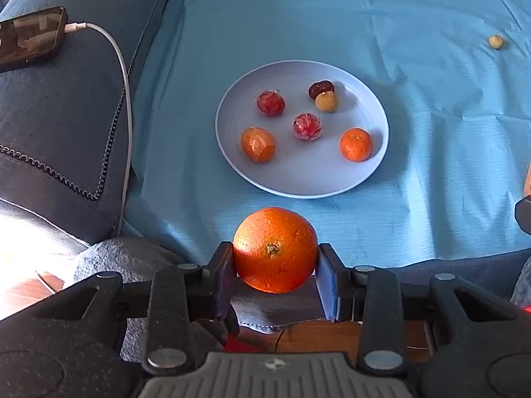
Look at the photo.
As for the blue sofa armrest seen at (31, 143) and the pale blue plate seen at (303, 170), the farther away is the pale blue plate.
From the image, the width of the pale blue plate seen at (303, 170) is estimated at 0.198 metres.
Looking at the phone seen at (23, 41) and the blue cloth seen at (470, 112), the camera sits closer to the phone.
